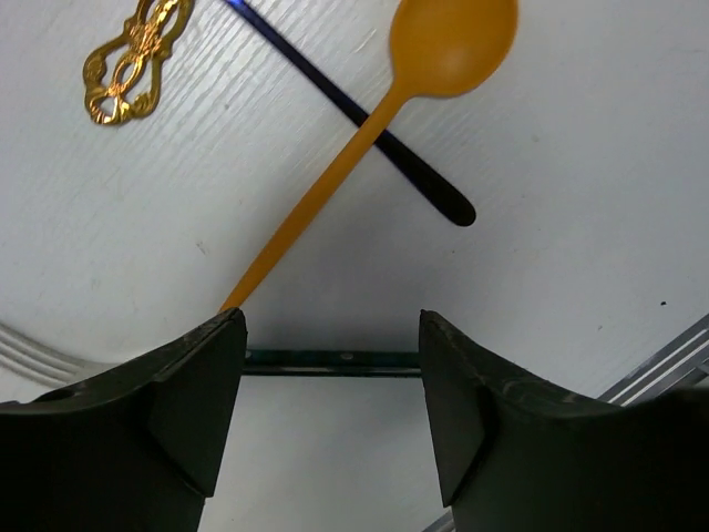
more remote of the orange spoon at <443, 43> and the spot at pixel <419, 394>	the spot at pixel <419, 394>
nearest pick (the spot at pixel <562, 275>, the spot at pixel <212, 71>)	the spot at pixel <212, 71>
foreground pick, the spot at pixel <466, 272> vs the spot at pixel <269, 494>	the spot at pixel <466, 272>
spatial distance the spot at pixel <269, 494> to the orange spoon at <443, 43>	23.1 centimeters
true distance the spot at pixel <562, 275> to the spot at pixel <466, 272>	4.6 centimeters
